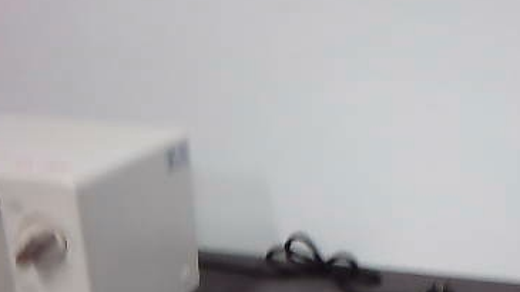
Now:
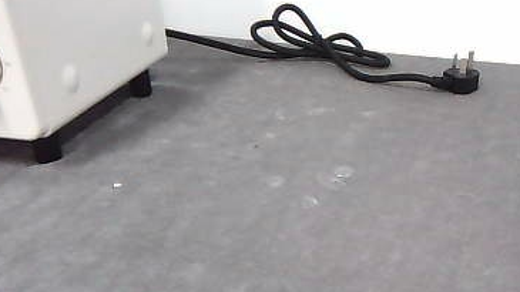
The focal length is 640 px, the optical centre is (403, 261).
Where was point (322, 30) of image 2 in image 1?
[324, 255]
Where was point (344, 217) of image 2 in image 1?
out of view
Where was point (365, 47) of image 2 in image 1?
[359, 266]
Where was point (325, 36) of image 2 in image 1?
[326, 260]
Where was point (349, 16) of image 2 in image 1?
[347, 240]
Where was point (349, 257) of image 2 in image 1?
out of view
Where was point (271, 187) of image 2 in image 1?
out of view
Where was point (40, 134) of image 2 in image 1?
out of view
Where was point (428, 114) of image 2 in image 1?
out of view
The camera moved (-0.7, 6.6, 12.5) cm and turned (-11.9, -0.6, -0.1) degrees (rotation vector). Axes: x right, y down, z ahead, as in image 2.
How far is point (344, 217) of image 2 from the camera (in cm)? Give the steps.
Match in image 1: out of view, so can't triangulate
Estimated depth ≈ 42.1 cm
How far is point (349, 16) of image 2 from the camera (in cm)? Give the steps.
Match in image 1: (347, 240)
Lens distortion: small
Without the rotation = (347, 240) rotated by (11.9, 0.6, 0.1) degrees = (352, 104)
Shift in y = 104 - 16 = 88 px
Pixels from centre = 104 - 261 = -157 px
Depth = (focal length · move down - pixels from centre · move ahead) / shift = (640 · 6.6 - (-157) · 12.5) / 88 = (4224 - (-1962.5)) / 88 = 6186.5 / 88 = 70.3 cm
